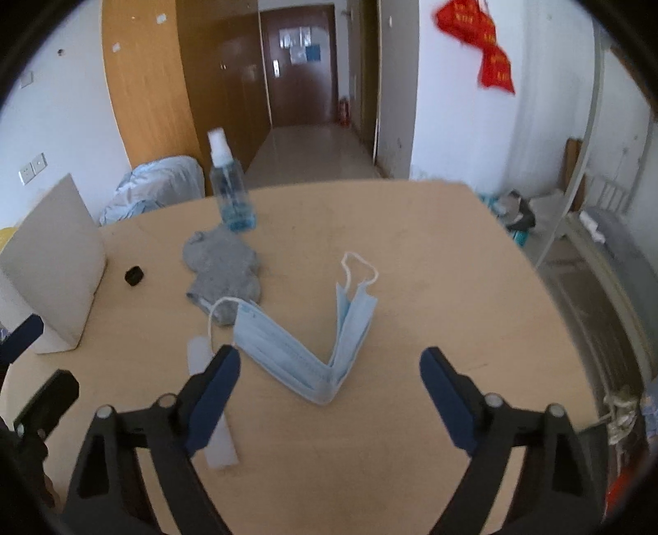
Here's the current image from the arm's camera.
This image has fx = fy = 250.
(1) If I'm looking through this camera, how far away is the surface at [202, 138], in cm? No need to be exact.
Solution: approximately 125 cm
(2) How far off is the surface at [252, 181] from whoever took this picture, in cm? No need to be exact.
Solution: approximately 204 cm
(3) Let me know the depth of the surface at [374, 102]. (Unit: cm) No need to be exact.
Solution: approximately 216 cm
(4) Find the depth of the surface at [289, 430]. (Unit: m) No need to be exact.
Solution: approximately 0.14 m
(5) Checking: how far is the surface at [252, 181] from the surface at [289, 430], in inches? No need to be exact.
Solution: approximately 88 in
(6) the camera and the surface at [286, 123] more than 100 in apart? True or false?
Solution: true
